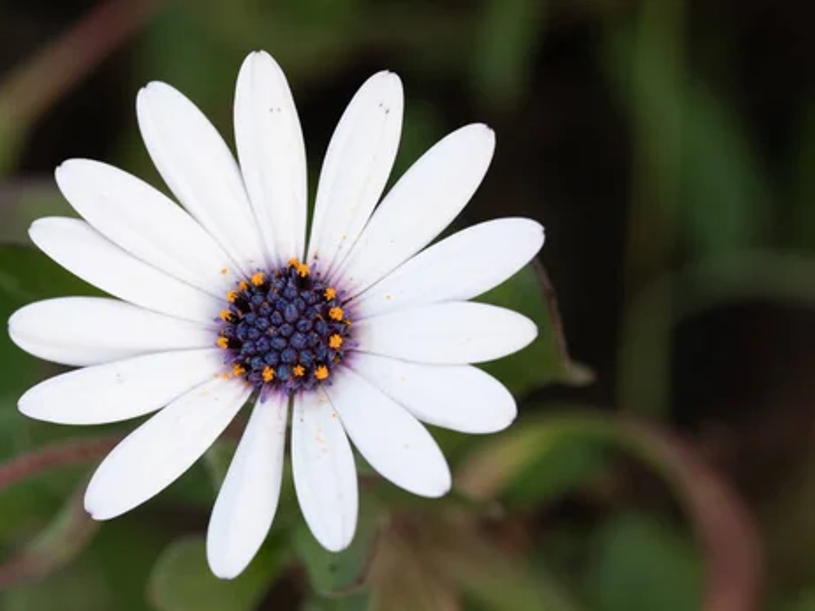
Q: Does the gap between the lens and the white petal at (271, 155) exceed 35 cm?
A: no
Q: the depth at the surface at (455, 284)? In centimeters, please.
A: 20.2 cm
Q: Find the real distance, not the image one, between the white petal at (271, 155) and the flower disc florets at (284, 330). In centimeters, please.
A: 2.4 cm
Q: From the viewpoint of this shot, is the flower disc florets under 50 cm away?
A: yes
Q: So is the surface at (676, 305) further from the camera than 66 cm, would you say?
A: no
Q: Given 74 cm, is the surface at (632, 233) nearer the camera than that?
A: yes
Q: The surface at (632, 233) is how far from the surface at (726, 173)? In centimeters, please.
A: 1.9 cm
